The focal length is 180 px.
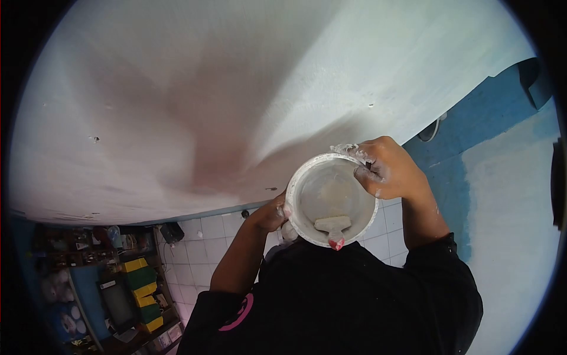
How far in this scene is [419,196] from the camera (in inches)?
8.08

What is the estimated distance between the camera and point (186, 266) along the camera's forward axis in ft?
6.166

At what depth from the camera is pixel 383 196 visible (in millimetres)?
221

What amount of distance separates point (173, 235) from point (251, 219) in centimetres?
199.7

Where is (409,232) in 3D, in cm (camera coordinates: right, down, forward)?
(23.5, 9.4, 28.5)

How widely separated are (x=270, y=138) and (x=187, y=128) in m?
0.149

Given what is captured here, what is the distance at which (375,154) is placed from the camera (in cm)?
20.8

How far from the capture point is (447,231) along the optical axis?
0.784 ft

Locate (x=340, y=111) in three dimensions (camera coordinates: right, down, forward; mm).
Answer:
(80, -111, 252)

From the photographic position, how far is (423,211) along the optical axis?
0.714ft

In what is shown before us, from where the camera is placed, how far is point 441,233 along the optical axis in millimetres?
237

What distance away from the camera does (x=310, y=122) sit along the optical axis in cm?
28.0

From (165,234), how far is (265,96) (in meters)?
2.238

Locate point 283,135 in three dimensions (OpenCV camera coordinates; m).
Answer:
(-0.007, -0.085, 0.309)

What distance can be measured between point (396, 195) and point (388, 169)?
4.2cm

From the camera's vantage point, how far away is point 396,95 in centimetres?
21.7

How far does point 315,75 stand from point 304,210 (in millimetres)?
299
